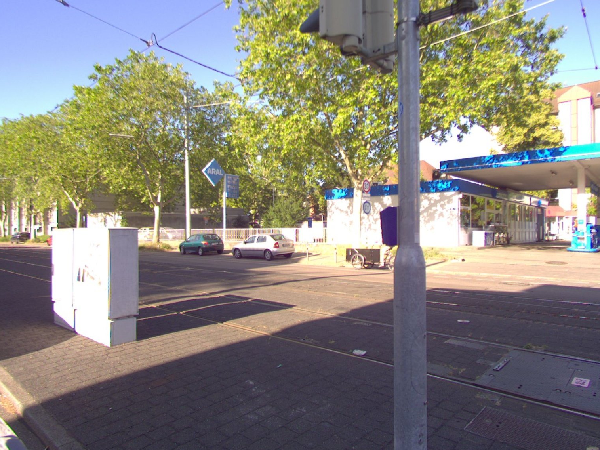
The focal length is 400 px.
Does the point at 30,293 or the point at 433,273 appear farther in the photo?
the point at 433,273

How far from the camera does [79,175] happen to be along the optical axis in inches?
1545

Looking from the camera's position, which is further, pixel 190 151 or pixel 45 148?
pixel 45 148

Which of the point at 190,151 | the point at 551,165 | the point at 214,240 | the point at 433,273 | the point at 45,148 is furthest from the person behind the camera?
the point at 45,148

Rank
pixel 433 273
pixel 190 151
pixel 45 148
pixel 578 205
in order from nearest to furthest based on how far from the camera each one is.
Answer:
pixel 433 273 < pixel 190 151 < pixel 45 148 < pixel 578 205

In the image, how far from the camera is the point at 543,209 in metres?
40.5

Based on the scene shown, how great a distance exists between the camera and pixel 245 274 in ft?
41.5

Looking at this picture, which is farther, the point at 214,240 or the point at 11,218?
the point at 11,218

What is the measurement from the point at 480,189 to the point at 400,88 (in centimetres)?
2609

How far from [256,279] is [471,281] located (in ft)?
20.2

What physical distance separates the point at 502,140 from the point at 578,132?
335 inches

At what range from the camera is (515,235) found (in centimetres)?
2677

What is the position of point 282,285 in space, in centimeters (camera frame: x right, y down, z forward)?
(-43, 146, 991)

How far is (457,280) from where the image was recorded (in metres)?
11.5

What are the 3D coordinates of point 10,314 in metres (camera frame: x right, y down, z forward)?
(-4.87, 1.46, 6.69)

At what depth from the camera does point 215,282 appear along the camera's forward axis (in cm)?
1062

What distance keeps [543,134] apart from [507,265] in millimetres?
40893

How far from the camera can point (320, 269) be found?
15521 mm

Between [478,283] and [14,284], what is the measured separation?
12.6m

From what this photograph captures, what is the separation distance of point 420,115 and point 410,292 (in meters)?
7.19

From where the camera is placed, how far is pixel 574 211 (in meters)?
46.5

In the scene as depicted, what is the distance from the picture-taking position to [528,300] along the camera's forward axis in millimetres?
7408

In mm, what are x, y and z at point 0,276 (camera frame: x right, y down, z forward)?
(-9622, 1609, 12817)
